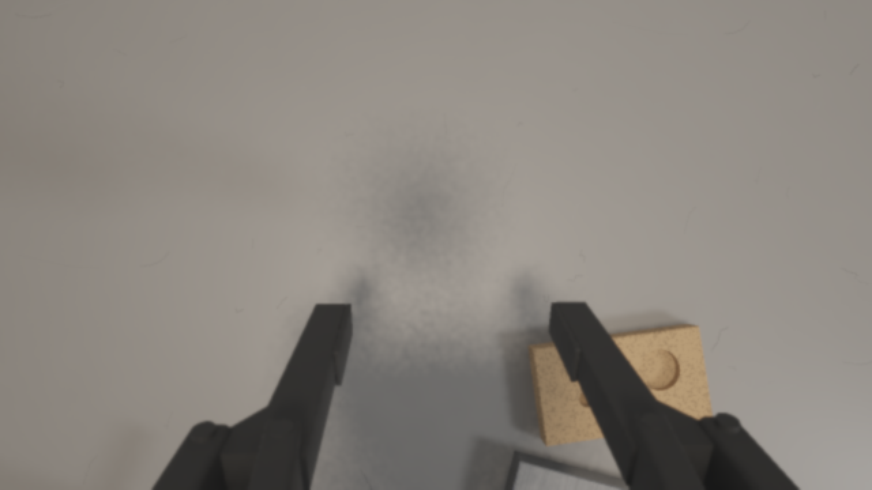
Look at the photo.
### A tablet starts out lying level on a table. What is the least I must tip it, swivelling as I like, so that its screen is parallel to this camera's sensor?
3°.

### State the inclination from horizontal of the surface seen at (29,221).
0°.

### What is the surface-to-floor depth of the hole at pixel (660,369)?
4 millimeters.

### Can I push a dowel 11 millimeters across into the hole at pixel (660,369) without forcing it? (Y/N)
Y.

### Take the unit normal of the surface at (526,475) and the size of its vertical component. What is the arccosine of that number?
0°.

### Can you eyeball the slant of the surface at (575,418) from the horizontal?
0°.

